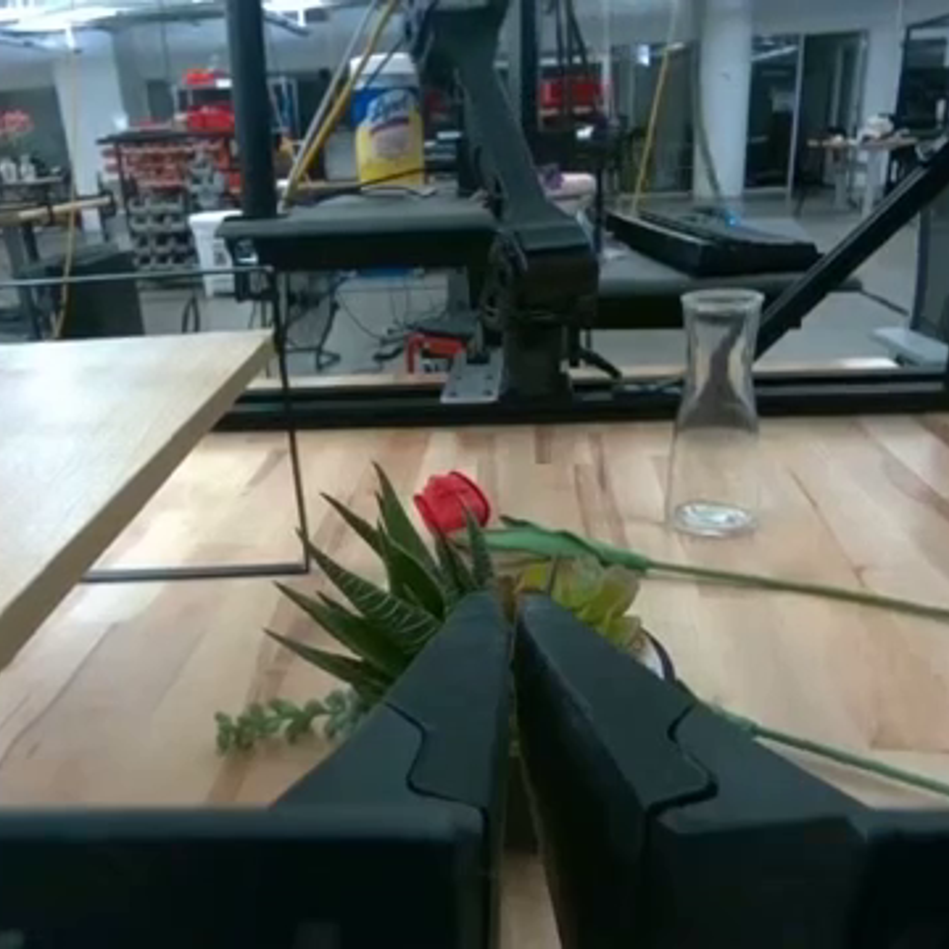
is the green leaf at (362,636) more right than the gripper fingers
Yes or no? No
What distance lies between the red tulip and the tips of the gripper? ~44.4 centimeters
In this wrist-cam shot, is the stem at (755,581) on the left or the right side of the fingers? Right
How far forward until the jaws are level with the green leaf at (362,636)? ~16.8 centimeters
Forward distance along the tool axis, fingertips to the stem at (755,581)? ~34.8 centimeters
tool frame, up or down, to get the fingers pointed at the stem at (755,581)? Down
